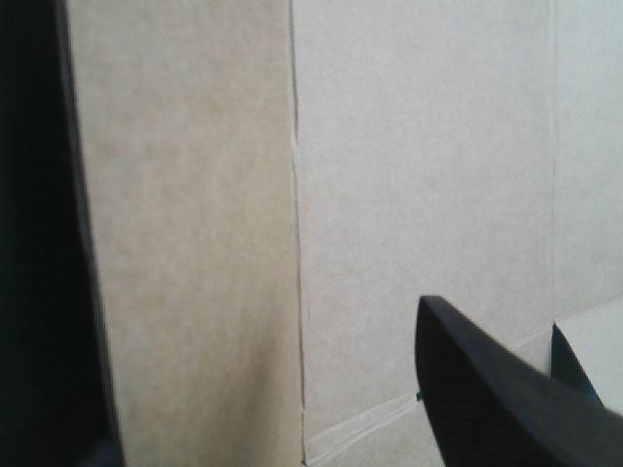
Point [557, 417] and point [445, 371]: which of them is farther from the lens? Answer: Point [445, 371].
Which is the more faraway one, point [546, 411] or point [378, 408]? Answer: Point [378, 408].
Please determine how far apart point [404, 403] and point [557, 417] are. Answer: 5.6 inches.
